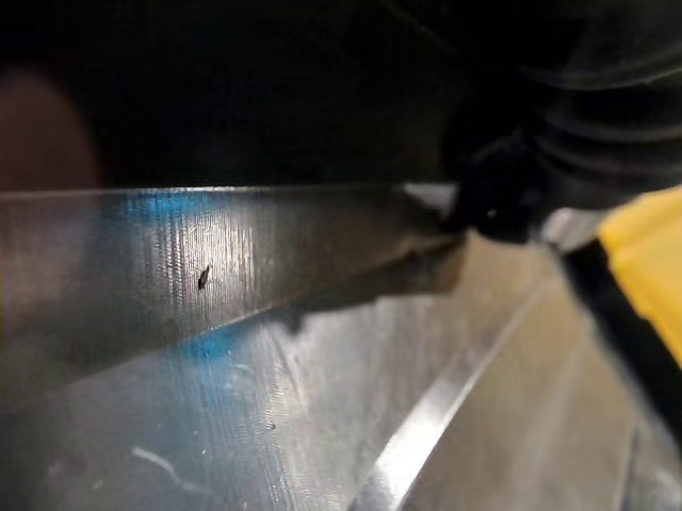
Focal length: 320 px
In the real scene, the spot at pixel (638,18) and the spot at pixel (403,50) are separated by 39 mm, point to point.
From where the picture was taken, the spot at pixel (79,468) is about 61 mm away.
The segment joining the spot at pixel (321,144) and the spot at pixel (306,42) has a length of 18 mm.
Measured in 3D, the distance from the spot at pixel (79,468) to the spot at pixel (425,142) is 101 mm.
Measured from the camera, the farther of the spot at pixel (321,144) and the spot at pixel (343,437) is the spot at pixel (343,437).
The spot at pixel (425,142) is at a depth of 80 mm.
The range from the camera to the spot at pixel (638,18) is 53 mm.
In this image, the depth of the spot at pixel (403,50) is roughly 61 mm.
